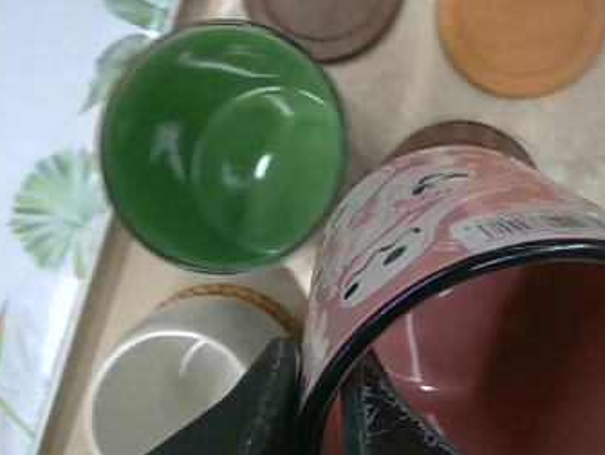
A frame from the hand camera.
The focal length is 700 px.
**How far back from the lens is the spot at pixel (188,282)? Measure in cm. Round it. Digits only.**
40

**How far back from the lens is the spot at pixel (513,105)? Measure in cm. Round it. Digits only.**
37

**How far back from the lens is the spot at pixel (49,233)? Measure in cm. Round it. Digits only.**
41

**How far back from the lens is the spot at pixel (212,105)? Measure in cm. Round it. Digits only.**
37

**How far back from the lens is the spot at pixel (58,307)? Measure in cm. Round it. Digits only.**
41

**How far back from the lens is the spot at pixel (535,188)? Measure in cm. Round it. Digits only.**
14

